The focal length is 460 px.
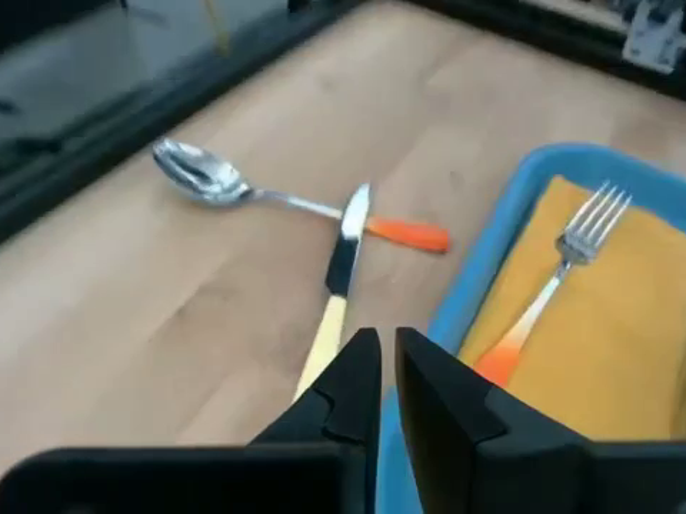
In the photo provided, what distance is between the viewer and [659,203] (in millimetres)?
350

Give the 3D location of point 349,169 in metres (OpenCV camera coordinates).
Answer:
(0.005, -0.065, 0.346)

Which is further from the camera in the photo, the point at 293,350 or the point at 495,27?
the point at 495,27

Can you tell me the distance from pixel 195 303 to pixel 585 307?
22.8 cm

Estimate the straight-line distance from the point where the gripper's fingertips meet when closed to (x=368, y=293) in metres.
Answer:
0.167

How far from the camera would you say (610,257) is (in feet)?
0.994

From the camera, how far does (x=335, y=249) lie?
0.947 ft

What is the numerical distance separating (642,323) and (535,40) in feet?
1.197

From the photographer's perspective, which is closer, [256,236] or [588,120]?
[256,236]

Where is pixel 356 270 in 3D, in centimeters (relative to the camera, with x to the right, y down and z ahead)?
(0.8, 0.8, 28.6)

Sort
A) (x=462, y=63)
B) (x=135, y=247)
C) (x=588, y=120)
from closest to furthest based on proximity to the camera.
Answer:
(x=135, y=247) → (x=588, y=120) → (x=462, y=63)

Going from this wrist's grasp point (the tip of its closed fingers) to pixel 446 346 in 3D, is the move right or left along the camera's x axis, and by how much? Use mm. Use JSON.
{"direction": "right", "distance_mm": 44}

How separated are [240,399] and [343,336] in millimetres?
64

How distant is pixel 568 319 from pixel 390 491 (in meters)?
0.151

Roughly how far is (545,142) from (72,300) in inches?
14.71

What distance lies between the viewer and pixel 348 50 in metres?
0.462

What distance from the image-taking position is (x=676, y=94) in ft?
1.537

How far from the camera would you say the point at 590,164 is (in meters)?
0.357

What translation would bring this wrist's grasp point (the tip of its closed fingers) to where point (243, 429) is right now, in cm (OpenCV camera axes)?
(-5.6, 6.1, 10.6)

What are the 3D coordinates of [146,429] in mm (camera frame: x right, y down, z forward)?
(-90, 79, 210)

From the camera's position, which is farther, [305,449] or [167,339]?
[167,339]

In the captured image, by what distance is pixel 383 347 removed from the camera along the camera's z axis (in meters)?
0.254

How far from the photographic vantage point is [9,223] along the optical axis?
0.871 ft

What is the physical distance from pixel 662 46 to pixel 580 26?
0.086 meters

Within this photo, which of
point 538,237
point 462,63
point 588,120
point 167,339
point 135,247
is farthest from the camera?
point 462,63

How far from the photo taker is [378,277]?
0.284 metres

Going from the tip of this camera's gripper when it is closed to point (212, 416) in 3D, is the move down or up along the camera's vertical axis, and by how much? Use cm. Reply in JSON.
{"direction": "down", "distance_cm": 5.5}
